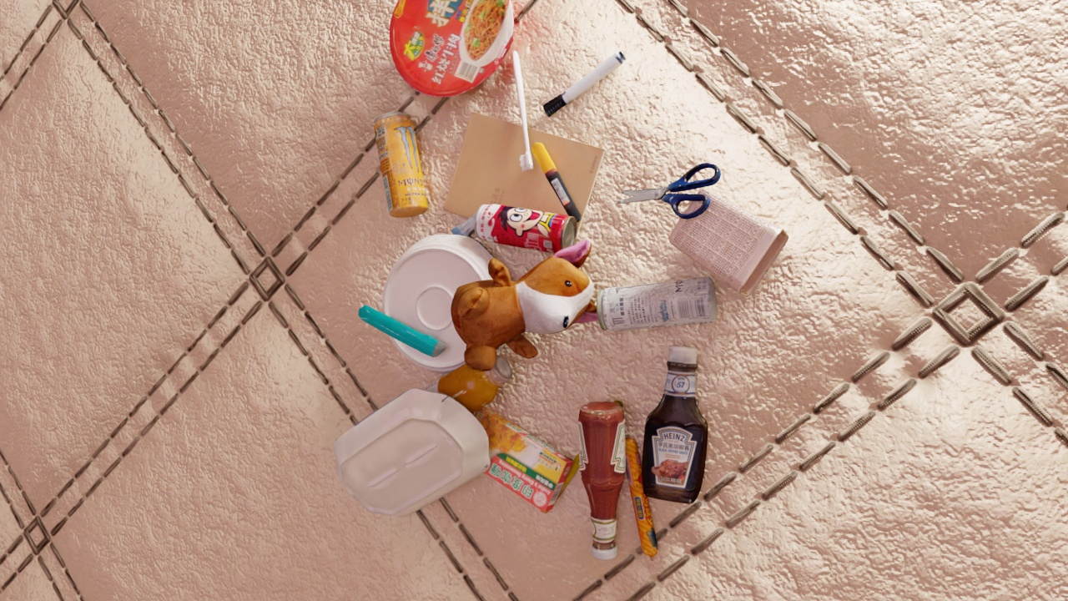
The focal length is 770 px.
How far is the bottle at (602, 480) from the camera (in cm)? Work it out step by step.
Edge pixels: (599, 401), (608, 559)
Physical size ≈ 20.6 cm
Apparent size = √((608 − 599)² + (559 − 401)²) = 158 px
Depth = focal length × physical size / apparent size = 770 × 20.6 / 158 = 100.4 cm
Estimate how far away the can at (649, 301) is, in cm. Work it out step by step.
Edge pixels: (597, 310), (716, 299)
Physical size ≈ 15.3 cm
Apparent size = √((716 − 597)² + (310 − 299)²) = 120 px
Depth = focal length × physical size / apparent size = 770 × 15.3 / 120 = 98.2 cm
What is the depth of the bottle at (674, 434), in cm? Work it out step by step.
Edge pixels: (687, 346), (668, 501)
Physical size ≈ 19.9 cm
Apparent size = √((687 − 668)² + (501 − 346)²) = 156 px
Depth = focal length × physical size / apparent size = 770 × 19.9 / 156 = 98.2 cm
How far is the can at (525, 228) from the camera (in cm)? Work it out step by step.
Edge pixels: (473, 217), (576, 234)
Physical size ≈ 14.2 cm
Apparent size = √((576 − 473)² + (234 − 217)²) = 104 px
Depth = focal length × physical size / apparent size = 770 × 14.2 / 104 = 105.1 cm
